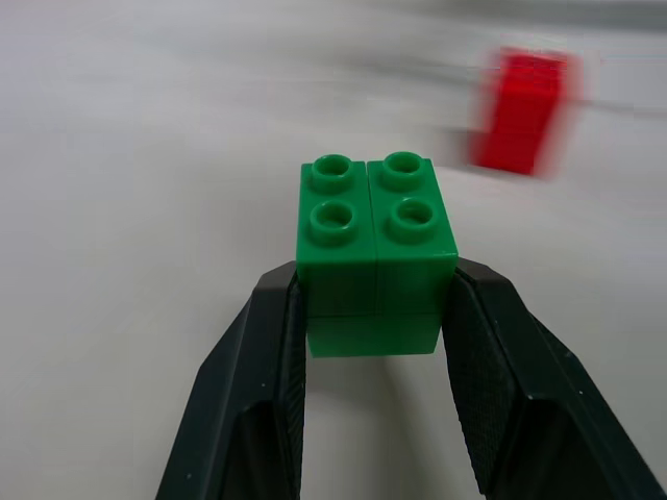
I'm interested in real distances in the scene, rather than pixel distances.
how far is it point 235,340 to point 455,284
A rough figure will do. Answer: Around 2 in, point to point.
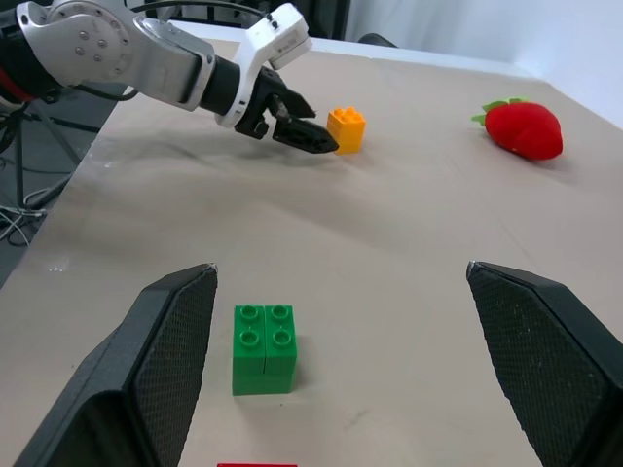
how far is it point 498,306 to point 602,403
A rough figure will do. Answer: Around 1 in, point to point.
